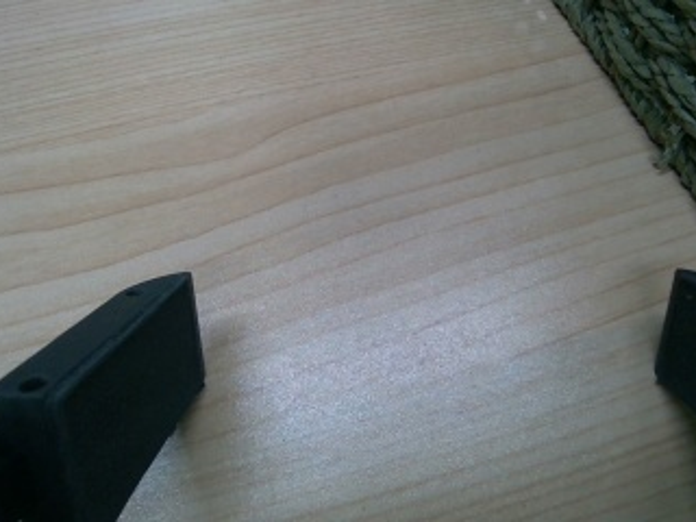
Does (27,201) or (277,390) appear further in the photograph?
(27,201)

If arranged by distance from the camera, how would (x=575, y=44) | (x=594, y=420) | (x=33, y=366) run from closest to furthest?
(x=33, y=366) < (x=594, y=420) < (x=575, y=44)

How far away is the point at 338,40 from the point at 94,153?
77 millimetres

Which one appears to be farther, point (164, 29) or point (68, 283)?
point (164, 29)

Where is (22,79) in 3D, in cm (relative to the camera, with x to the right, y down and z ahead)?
(-9.4, -5.3, 14.3)

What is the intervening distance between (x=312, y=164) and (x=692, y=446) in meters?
0.109

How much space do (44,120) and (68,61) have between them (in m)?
0.022

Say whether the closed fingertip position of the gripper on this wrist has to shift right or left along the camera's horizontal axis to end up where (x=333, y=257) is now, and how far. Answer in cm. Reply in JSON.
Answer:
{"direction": "left", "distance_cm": 2.0}

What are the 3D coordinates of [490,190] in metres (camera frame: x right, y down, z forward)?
(0.037, -0.018, 0.121)

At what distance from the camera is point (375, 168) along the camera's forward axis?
12.5 centimetres

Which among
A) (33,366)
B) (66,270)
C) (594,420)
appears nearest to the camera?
(33,366)

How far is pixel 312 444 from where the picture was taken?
0.099 meters

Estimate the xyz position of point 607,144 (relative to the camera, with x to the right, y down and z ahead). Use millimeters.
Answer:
(72, -32, 125)

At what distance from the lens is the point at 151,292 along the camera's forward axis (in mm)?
78

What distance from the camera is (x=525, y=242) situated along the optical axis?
11.5 centimetres

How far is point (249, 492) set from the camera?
9.6cm

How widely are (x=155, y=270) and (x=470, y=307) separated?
7.6 cm

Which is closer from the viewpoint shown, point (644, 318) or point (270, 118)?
point (644, 318)

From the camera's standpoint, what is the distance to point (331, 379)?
0.104m

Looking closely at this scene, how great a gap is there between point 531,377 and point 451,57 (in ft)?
0.313

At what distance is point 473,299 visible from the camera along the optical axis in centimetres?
11.0

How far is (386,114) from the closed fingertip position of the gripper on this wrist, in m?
0.053

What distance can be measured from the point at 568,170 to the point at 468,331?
53mm

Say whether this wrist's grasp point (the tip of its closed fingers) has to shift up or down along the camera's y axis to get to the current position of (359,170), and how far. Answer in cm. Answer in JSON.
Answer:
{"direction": "up", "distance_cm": 3.1}

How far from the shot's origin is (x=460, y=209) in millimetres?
119

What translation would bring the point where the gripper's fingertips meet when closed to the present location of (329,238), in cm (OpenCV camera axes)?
(-2.1, -1.3, 0.5)

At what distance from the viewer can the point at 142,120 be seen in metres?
0.135
